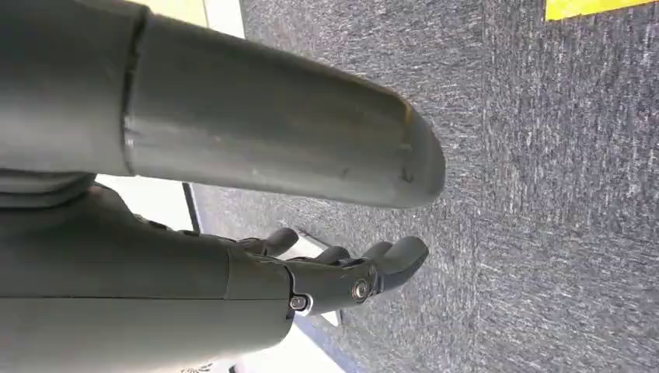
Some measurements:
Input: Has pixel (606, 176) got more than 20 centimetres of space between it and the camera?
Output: yes
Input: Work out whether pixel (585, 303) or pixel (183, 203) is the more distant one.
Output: pixel (183, 203)
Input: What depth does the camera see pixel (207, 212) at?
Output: 231.6 centimetres
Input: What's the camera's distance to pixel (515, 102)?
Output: 54.6 centimetres
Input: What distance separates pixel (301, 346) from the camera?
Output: 153.5 centimetres
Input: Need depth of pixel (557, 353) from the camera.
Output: 60.7 centimetres
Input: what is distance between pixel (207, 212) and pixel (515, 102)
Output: 213.3 centimetres
